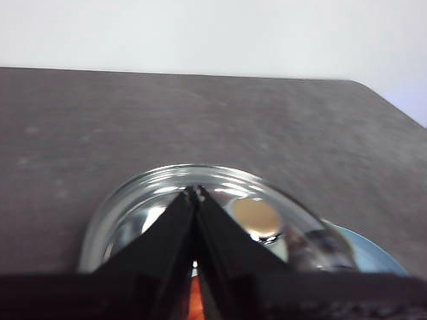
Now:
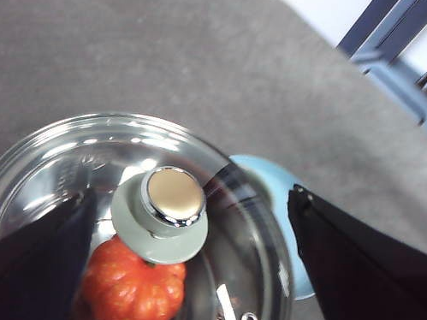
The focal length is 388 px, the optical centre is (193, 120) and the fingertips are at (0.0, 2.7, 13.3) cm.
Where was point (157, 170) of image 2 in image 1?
[240, 198]
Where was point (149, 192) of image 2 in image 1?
[235, 215]
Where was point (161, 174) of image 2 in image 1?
[243, 201]
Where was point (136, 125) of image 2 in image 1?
[221, 176]
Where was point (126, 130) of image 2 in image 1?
[212, 181]
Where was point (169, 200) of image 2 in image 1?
[252, 223]
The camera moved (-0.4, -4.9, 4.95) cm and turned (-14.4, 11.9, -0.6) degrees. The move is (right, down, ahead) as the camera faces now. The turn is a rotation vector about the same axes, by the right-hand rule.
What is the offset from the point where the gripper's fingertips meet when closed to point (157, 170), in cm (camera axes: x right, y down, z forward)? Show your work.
In image 1: (240, 198)
Lens distortion: small
Corrected for the turn = (240, 198) rotated by (14.4, -11.9, 0.6) degrees = (158, 99)
Disparity in y = 99 − 170 = -71 px
Pixels from centre = 99 − 120 = -21 px
Depth = (focal length × move down − pixels from centre × move ahead) ÷ disparity = (388 × (-4.9) − (-21) × 4.95) ÷ (-71) = (-1901.2 − (-103.95)) ÷ (-71) = -1797.25 ÷ (-71) = 25.3 cm
Right of the camera = (x − centre x) × depth ÷ focal length = (157 − 193) × 25.3 ÷ 388 = -2.3 cm
Down from the camera = (y − centre y) × depth ÷ focal length = (170 − 120) × 25.3 ÷ 388 = 3.3 cm
Offset = (right, down, depth) − fingertips = (-2.3, 3.3, 25.3) − (0.0, 2.7, 13.3) = (-2.3, 0.6, 12.0) cm
Between the fingers? no
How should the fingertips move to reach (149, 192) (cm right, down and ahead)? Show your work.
In image 1: (235, 215)
Lens distortion: small
Corrected for the turn = (235, 215) rotated by (14.4, -11.9, 0.6) degrees = (153, 115)
Disparity in y = 115 − 192 = -77 px
Pixels from centre = 115 − 120 = -5 px
Depth = (focal length × move down − pixels from centre × move ahead) ÷ disparity = (388 × (-4.9) − (-5) × 4.95) ÷ (-77) = (-1901.2 − (-24.75)) ÷ (-77) = -1876.45 ÷ (-77) = 24.4 cm
Right of the camera = (x − centre x) × depth ÷ focal length = (149 − 193) × 24.4 ÷ 388 = -2.8 cm
Down from the camera = (y − centre y) × depth ÷ focal length = (192 − 120) × 24.4 ÷ 388 = 4.5 cm
Offset = (right, down, depth) − fingertips = (-2.8, 4.5, 24.4) − (0.0, 2.7, 13.3) = (-2.8, 1.8, 11.1) cm
Between the fingers? no
